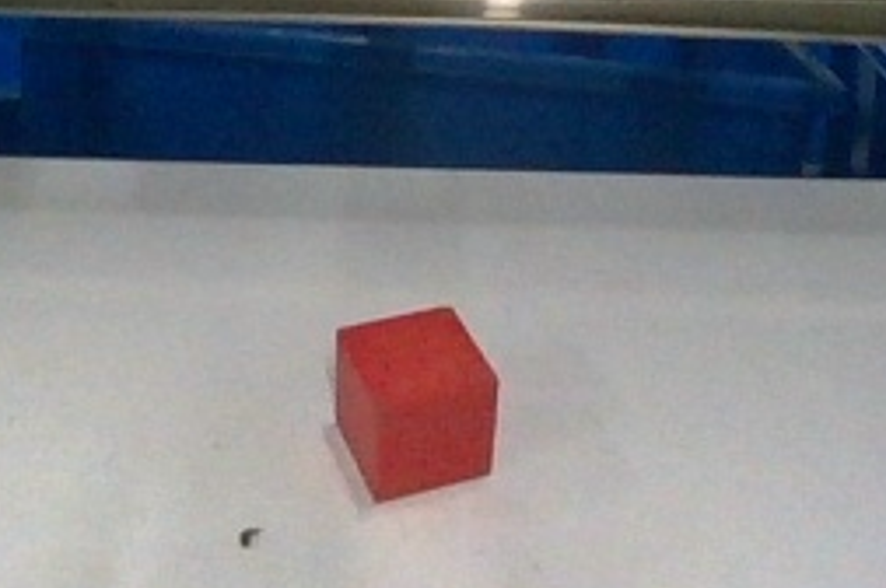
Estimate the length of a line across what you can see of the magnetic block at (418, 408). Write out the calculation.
Physical span ≈ 4.7 cm
Edge pixels: (395, 317), (438, 487)
Apparent span = sqrt((438 - 395)^2 + (487 - 317)^2) = 175 px
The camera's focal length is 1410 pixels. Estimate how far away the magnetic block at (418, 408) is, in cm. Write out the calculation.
Distance from the camera = focal length * physical span / apparent span = 1410 * 4.7 / 175 = 37.9 cm
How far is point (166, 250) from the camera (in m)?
0.48
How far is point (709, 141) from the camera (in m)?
0.82
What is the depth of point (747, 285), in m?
0.47
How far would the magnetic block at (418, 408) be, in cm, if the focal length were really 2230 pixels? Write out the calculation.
Distance from the camera = focal length * physical span / apparent span = 2230 * 4.7 / 175 = 59.9 cm
